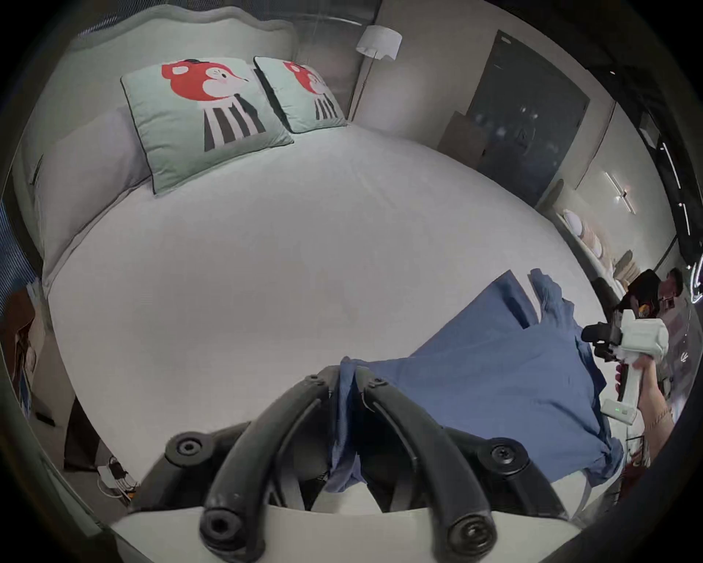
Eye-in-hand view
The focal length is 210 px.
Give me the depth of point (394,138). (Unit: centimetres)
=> Roughly 90.2 centimetres
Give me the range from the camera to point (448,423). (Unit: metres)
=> Roughly 0.140 metres
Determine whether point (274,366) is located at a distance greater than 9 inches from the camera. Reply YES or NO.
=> NO
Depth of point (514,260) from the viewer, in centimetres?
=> Roughly 37.3 centimetres
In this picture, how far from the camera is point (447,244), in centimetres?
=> Roughly 33.0 centimetres
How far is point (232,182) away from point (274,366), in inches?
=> Roughly 13.6 inches
